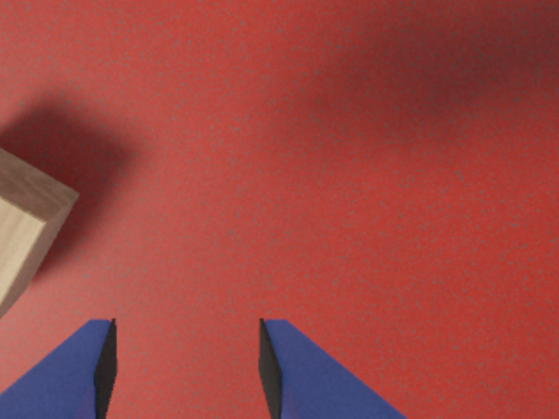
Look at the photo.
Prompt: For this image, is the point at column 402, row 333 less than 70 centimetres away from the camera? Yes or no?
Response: yes

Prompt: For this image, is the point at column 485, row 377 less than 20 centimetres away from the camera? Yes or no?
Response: no

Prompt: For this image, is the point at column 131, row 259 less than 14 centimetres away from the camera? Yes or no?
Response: no

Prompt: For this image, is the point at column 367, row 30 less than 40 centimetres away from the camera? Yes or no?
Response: yes

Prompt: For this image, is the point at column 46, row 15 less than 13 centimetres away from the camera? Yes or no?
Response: no

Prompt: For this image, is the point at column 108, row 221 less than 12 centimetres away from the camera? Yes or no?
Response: no

